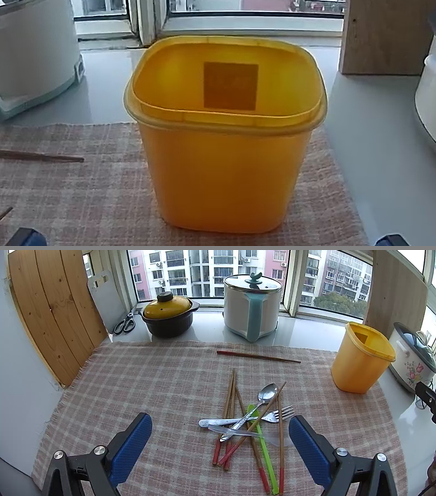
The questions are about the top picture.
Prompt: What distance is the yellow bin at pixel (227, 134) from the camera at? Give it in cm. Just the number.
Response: 25.1

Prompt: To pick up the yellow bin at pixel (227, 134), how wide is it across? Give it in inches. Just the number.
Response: 4.7

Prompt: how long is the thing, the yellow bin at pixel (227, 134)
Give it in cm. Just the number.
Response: 17.1

